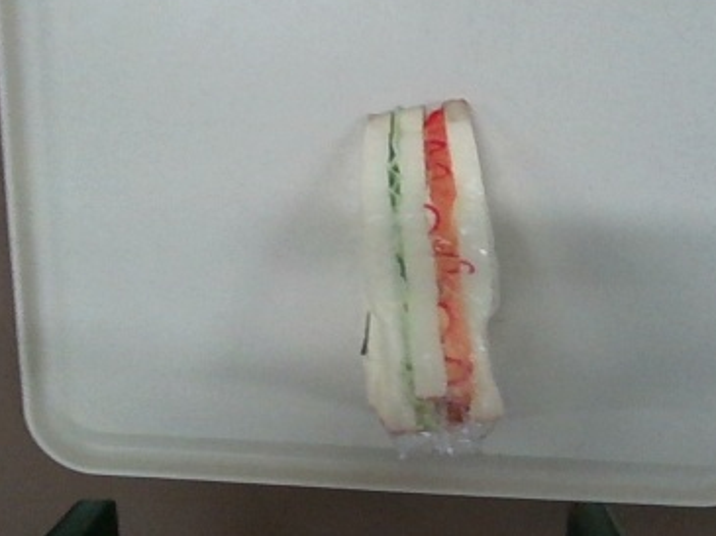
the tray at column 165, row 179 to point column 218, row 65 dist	58 mm
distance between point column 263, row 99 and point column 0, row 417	214 mm
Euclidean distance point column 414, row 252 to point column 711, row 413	192 mm
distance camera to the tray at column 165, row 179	359 mm
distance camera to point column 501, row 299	365 mm
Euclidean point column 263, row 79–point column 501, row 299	151 mm
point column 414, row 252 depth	296 mm
